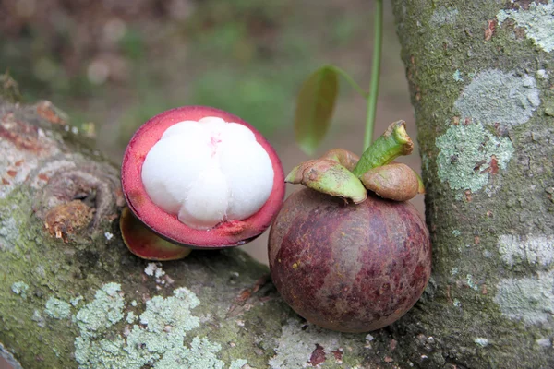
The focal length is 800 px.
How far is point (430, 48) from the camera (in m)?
0.289
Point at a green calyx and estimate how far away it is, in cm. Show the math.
Location: (363, 171)
Opposite edges: (285, 180), (411, 169)
Size in the image = sqrt((411 - 285)^2 + (180 - 169)^2) = 126 px
Real size ≈ 4.3 cm
Distance = focal length * real size / size in the image = 800 * 4.3 / 126 = 27.3 cm
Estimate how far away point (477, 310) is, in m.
0.271
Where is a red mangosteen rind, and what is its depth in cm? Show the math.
Location: (171, 220)
Opposite edges: (126, 148), (267, 226)
Size in the image = sqrt((267 - 126)^2 + (226 - 148)^2) = 161 px
Real size ≈ 6.1 cm
Distance = focal length * real size / size in the image = 800 * 6.1 / 161 = 30.3 cm
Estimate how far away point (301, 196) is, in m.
0.288
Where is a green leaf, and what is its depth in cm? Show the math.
Location: (315, 108)
Opposite edges: (304, 151), (327, 66)
Size in the image = sqrt((327 - 304)^2 + (151 - 66)^2) = 88 px
Real size ≈ 4.2 cm
Distance = focal length * real size / size in the image = 800 * 4.2 / 88 = 38.2 cm
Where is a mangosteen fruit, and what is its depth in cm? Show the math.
Location: (353, 239)
Opposite edges: (332, 329), (391, 124)
Size in the image = sqrt((391 - 332)^2 + (329 - 124)^2) = 213 px
Real size ≈ 7.3 cm
Distance = focal length * real size / size in the image = 800 * 7.3 / 213 = 27.4 cm
